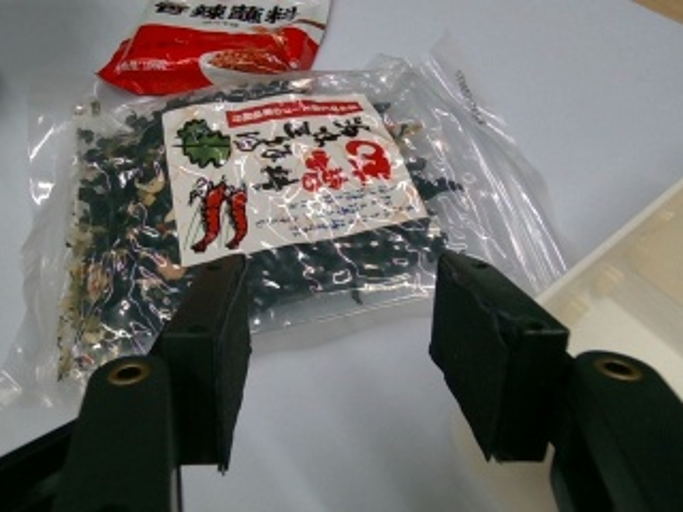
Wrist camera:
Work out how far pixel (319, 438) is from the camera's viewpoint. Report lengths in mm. Approx. 193 mm
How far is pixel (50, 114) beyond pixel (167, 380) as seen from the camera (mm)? Approx. 201 mm
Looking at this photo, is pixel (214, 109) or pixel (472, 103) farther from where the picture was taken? Pixel (472, 103)
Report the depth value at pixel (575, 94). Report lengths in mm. Approx. 315 mm
